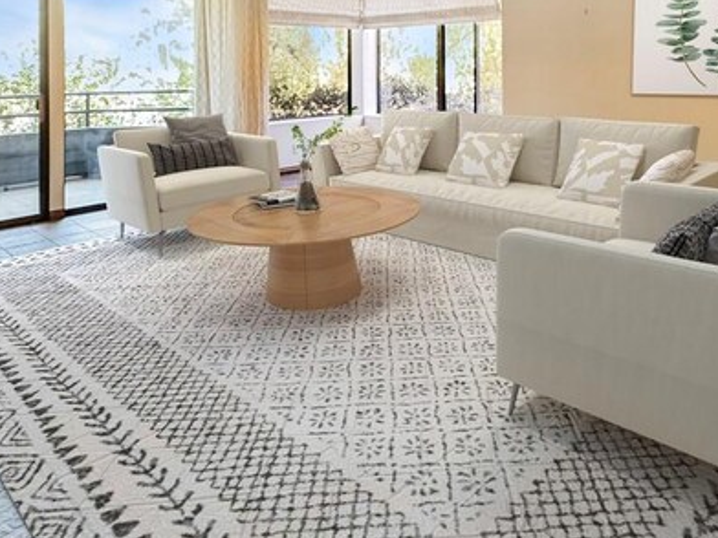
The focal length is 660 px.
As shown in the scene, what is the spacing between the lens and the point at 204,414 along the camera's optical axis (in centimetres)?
251

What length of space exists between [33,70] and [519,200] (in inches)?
161

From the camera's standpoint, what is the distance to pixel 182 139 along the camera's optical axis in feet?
16.9

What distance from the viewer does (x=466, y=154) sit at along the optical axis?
452cm

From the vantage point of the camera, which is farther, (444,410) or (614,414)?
(444,410)

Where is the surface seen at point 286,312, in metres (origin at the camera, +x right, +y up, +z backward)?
(-0.36, -0.21, -3.48)

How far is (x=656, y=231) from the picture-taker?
2992 millimetres

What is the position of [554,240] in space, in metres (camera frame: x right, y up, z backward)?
(0.61, 0.09, -2.00)

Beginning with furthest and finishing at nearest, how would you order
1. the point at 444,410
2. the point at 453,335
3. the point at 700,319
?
the point at 453,335 → the point at 444,410 → the point at 700,319

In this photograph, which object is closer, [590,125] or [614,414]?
[614,414]

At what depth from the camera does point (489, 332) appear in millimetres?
3077

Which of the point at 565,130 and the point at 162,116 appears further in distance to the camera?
the point at 162,116

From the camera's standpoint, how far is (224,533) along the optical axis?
1877mm

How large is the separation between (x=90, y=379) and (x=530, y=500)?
181 centimetres

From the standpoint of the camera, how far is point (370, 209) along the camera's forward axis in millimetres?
3727

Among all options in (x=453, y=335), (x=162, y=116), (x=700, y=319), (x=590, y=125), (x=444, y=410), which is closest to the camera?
(x=700, y=319)

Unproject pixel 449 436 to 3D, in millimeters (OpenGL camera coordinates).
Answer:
(312, -560, -2263)

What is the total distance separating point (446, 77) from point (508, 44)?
1212 mm

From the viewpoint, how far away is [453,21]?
669 cm

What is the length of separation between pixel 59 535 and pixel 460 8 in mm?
6013

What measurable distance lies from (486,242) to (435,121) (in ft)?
4.44

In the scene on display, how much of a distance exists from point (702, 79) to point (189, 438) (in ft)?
14.5

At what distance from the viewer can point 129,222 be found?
483 centimetres
